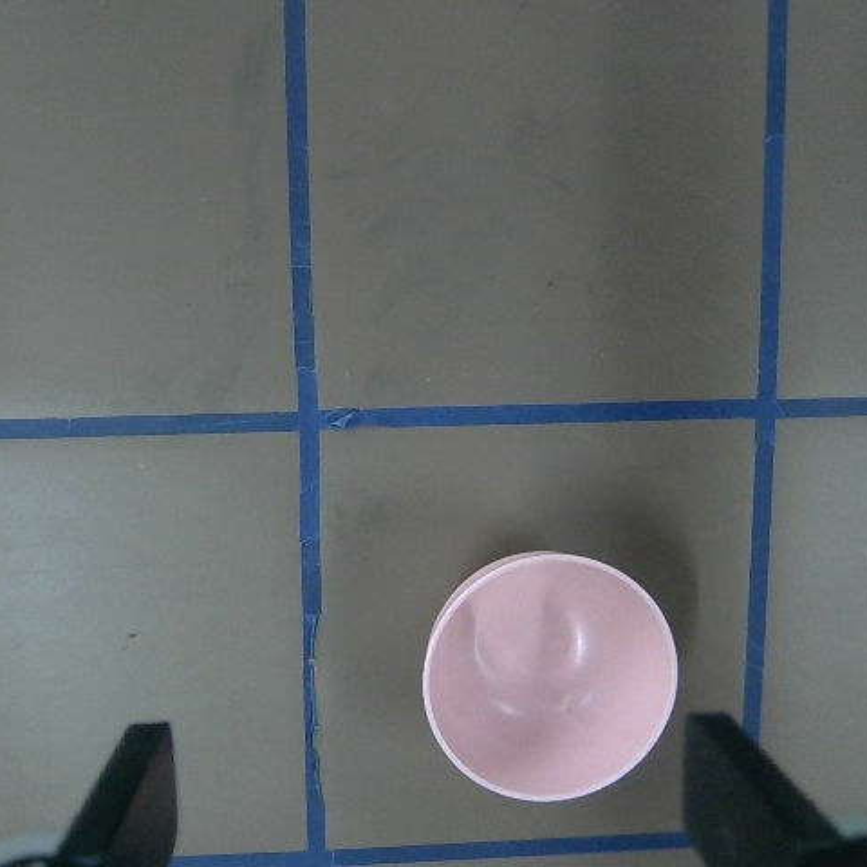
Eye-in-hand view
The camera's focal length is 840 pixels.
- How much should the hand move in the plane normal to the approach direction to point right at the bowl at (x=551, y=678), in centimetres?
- right: 8.5 centimetres / down: 9.7 centimetres
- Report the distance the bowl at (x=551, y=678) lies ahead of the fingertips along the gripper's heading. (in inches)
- 10.6 inches
